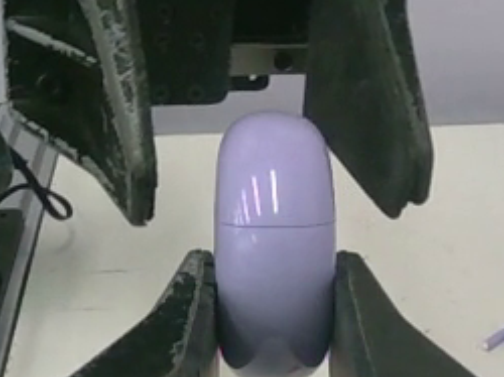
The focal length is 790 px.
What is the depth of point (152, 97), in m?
0.216
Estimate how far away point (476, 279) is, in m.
0.573
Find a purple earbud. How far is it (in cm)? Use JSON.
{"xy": [277, 240], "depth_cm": 12.0}
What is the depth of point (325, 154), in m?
0.135
